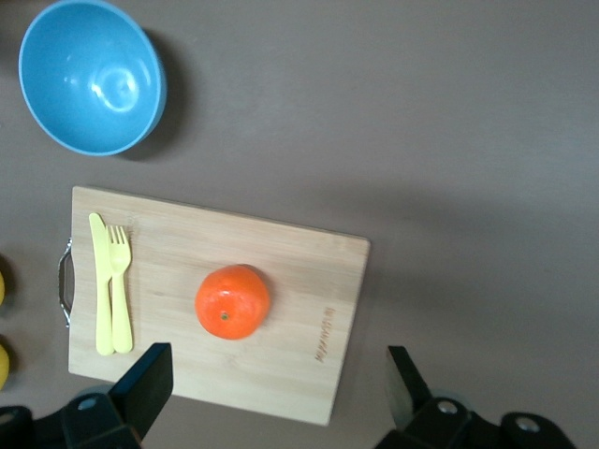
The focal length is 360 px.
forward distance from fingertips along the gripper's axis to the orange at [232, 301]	188 mm
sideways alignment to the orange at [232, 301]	left 58 mm
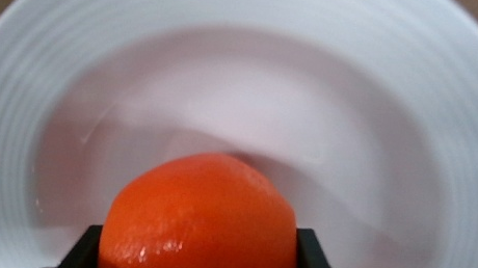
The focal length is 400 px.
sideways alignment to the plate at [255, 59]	right 20 mm
